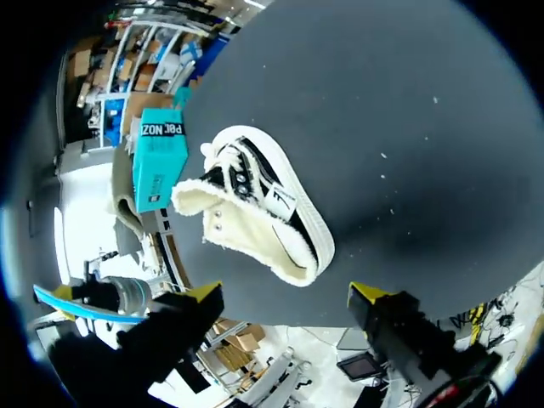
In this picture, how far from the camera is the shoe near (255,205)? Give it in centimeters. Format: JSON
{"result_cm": 17.2}

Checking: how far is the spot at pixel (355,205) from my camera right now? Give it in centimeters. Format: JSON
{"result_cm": 19.4}

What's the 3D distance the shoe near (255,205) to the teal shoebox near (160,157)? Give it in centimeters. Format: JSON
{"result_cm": 40.1}

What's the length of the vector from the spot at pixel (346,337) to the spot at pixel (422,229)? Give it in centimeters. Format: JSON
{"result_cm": 103.0}

